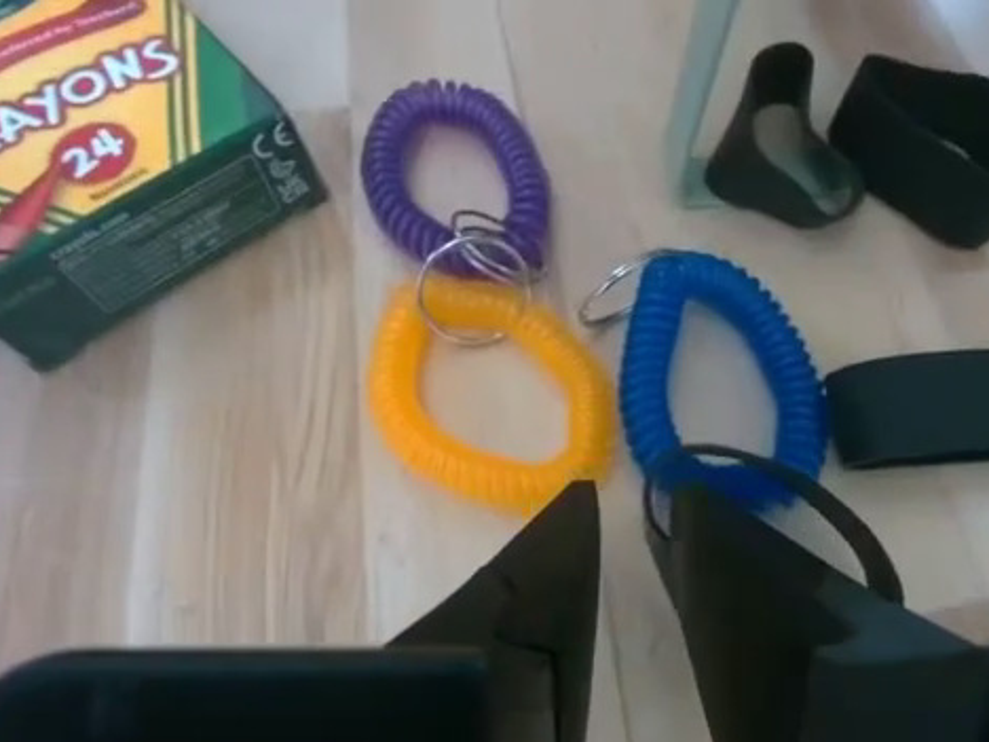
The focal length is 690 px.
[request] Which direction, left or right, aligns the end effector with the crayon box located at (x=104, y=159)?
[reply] left
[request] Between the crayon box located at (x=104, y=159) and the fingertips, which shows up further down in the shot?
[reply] the fingertips
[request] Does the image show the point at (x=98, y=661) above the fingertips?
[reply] no
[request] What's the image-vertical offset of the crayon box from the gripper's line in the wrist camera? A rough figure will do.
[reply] 5 centimeters up
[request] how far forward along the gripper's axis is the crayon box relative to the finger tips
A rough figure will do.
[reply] 5 centimeters
